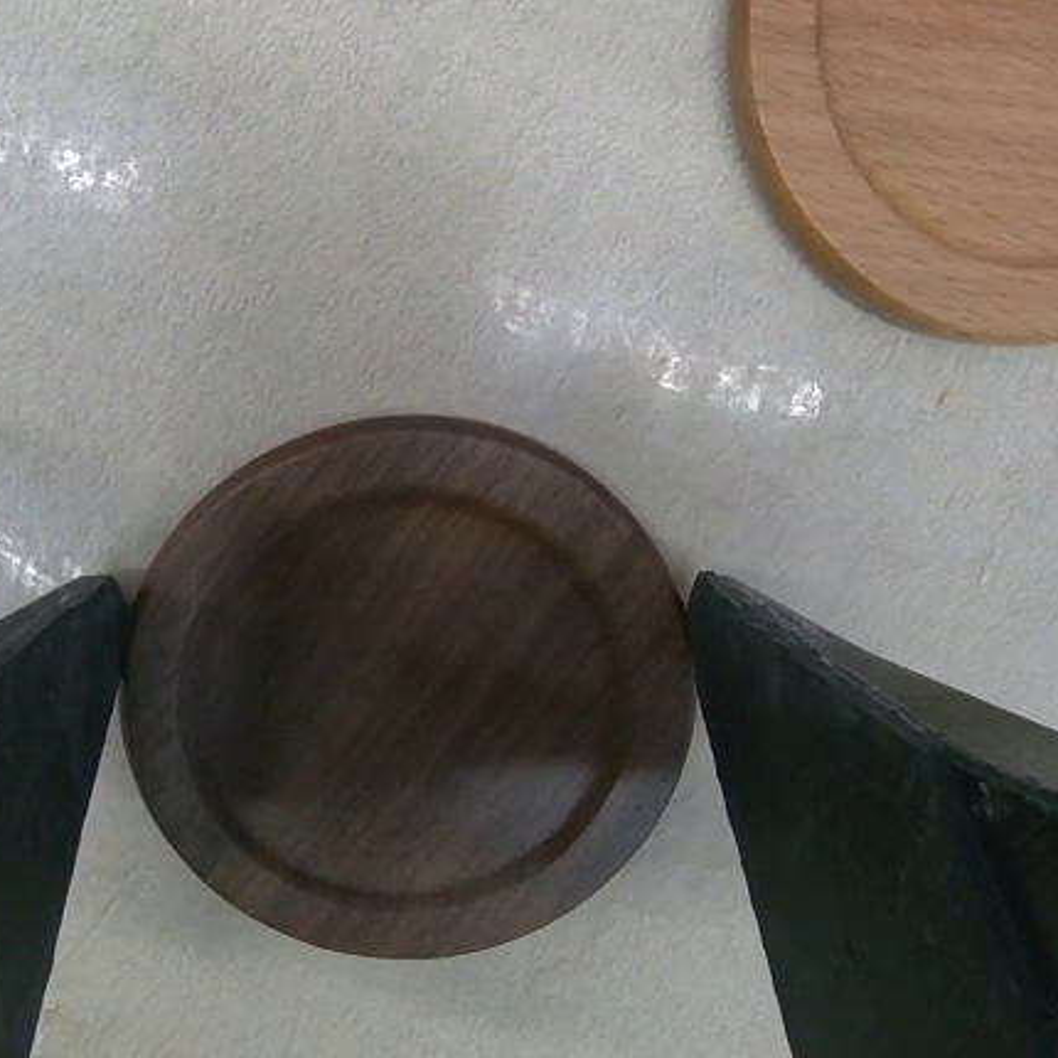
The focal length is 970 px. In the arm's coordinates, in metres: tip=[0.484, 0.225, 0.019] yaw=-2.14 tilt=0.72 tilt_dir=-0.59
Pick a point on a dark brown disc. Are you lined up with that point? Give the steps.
Dark brown disc: pixel (409, 702)
Where the gripper would land, going straight down: (406, 598)
Gap right in the picture ≈ 0.000 m
Gap up in the picture ≈ -0.015 m
Picture right, in the arm's axes = (cos(yaw), sin(yaw)) = (cos(-2.14), sin(-2.14)) = (-0.539, -0.842)
Picture up, in the arm's axes = (-sin(yaw), cos(yaw)) = (0.842, -0.539)
Move = gap right × picture right + gap up × picture up = 0.000 × (-0.539, -0.842) + (-0.015) × (0.842, -0.539) = (-0.013, 0.008) m
Target = tip + move = (0.484, 0.225) + (-0.013, 0.008) = (0.471, 0.233) m
Length of the move = √((-0.013)² + 0.008²) = 0.015 m
Lined up (within 0.02 m)? 0.015 < 0.02, so yes
